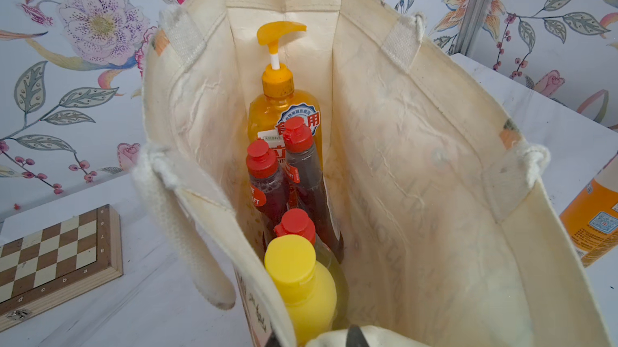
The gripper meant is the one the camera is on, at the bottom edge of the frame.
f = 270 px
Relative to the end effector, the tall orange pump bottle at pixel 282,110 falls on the left.
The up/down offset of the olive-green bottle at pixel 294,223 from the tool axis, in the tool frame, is 29 millimeters down.
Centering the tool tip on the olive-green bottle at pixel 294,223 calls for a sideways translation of 18 millimeters left.
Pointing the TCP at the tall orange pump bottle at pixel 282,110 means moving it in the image up.
